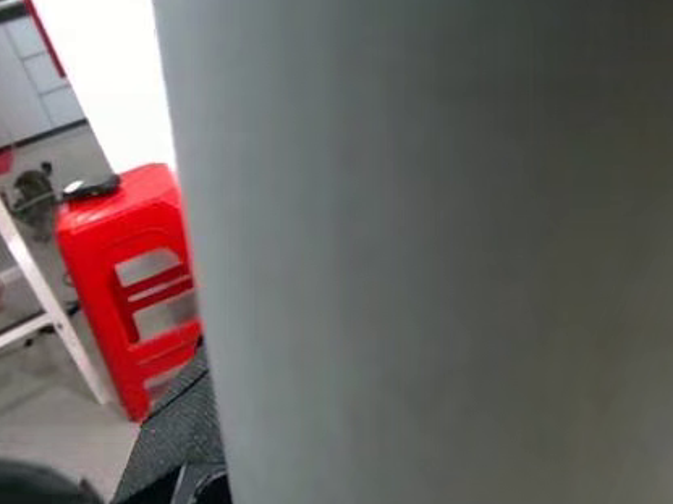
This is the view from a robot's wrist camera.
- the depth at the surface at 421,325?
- 4.9 cm
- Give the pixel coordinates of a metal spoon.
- I can't tell, because I don't see any metal spoon.
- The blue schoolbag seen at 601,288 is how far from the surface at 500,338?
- I don't see the blue schoolbag anywhere in the frame.
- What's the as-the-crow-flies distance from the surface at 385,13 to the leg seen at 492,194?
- 1.3 cm
